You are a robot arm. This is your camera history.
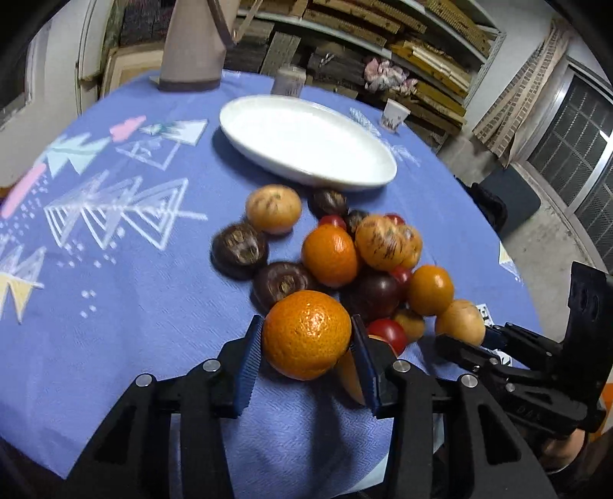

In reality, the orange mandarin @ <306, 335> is 41 mm wide.
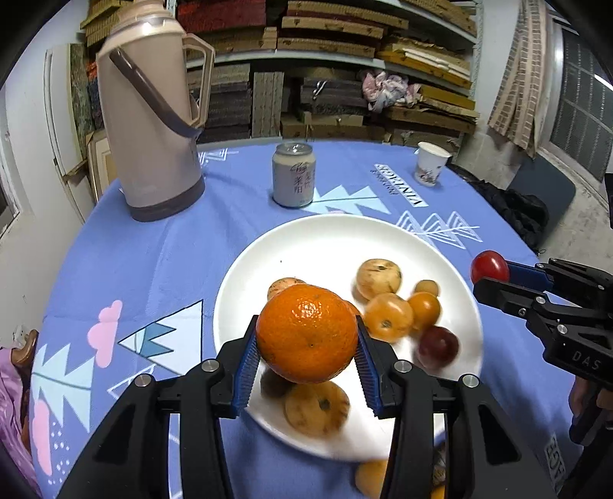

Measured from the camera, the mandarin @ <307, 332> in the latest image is 88 mm away.
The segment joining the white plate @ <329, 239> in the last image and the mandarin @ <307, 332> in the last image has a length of 203 mm.
